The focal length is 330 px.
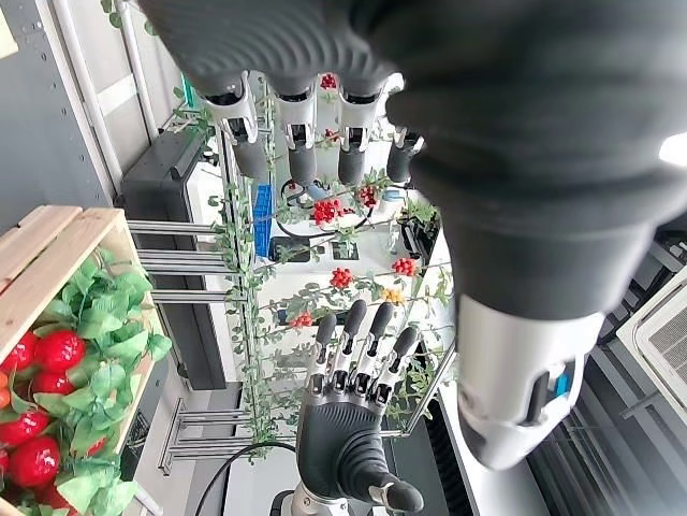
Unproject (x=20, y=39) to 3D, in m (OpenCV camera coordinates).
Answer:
(-0.418, -0.301, 0.414)

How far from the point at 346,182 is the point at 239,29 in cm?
13.5

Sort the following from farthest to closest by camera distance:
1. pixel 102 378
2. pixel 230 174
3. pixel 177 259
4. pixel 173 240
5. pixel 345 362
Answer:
pixel 173 240 → pixel 177 259 → pixel 230 174 → pixel 102 378 → pixel 345 362

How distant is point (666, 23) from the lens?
41 mm

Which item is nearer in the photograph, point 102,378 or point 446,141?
point 446,141

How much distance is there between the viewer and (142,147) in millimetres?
1172

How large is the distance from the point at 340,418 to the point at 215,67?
0.936 ft

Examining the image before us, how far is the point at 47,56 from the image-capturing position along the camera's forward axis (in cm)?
46.5

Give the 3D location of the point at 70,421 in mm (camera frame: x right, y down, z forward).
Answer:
(-343, 177, 411)

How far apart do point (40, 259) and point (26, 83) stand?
0.244 metres

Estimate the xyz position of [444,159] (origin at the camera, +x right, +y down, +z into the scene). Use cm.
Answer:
(1.8, -2.3, 6.5)

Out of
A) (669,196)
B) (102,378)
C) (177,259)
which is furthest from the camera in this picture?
(177,259)

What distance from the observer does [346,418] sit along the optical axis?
302 millimetres

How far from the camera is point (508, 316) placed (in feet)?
0.233

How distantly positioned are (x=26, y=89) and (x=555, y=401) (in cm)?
64.7

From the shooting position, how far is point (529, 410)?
0.272 feet

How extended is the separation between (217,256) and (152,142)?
0.588 metres

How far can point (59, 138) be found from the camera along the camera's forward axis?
49.7 cm

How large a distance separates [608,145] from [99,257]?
57.2 centimetres

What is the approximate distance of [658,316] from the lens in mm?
1411

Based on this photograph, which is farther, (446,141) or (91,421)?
(91,421)

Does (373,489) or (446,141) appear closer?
(446,141)

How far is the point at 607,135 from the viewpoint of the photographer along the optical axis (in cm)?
4.8
